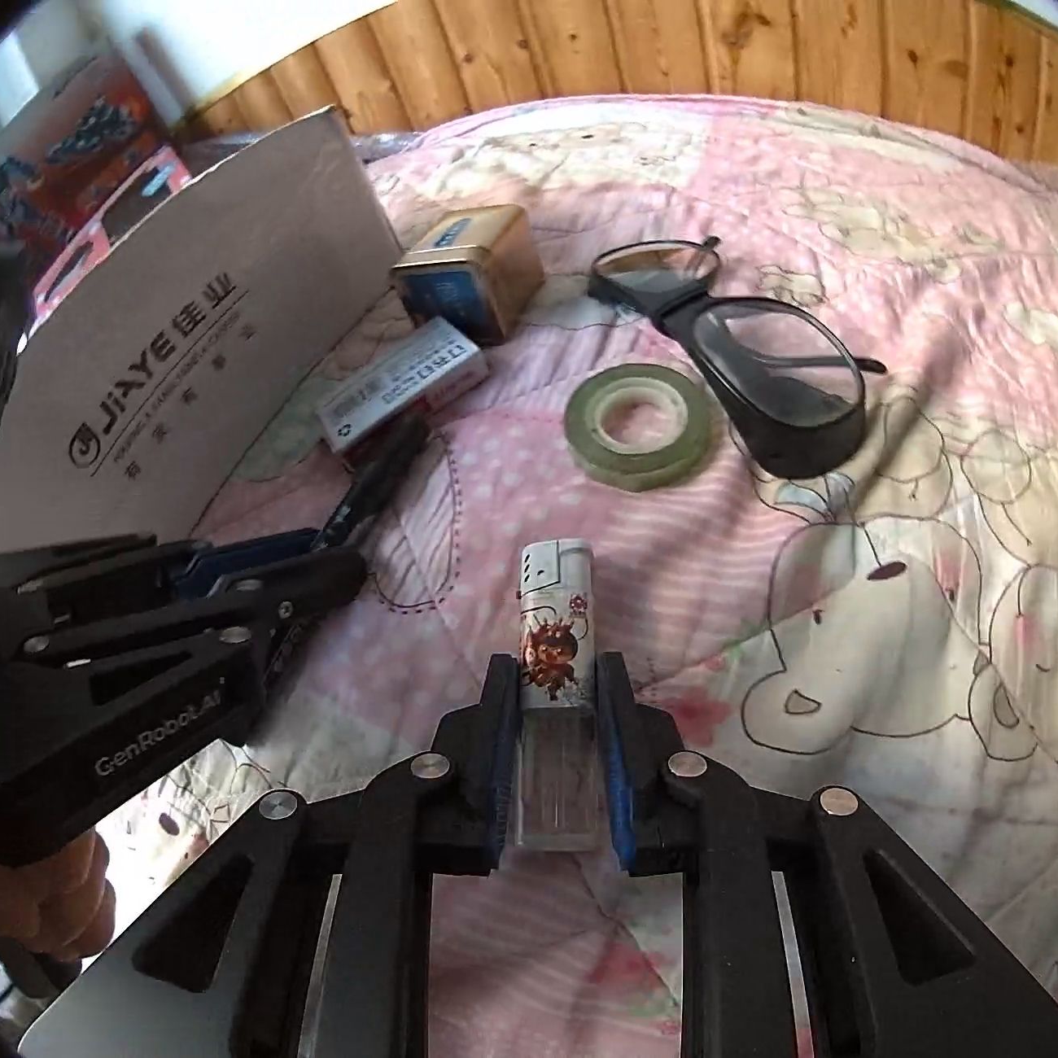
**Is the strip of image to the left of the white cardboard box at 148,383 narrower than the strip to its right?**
yes

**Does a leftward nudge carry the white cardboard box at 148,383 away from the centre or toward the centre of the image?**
away from the centre

